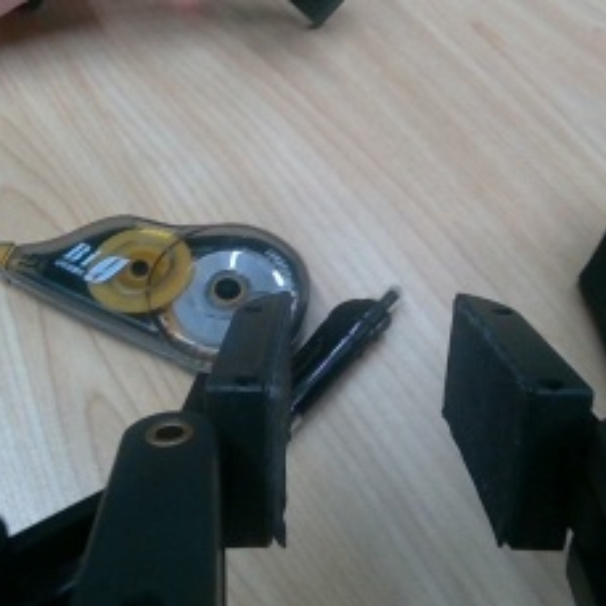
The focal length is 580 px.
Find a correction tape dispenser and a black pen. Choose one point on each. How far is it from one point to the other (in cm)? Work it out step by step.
Correction tape dispenser: at (157, 281), depth ≈ 16.7 cm
Black pen: at (355, 324), depth ≈ 17.1 cm
Offset across the image ≈ 5.9 cm
Depth offset = 17.1 − 16.7 = 0.4 cm
Distance = √(offset across the image² + depth offset²) = √(5.9² + 0.4²) = 5.9 cm
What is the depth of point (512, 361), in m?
0.081
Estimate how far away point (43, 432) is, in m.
0.155
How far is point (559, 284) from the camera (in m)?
0.196
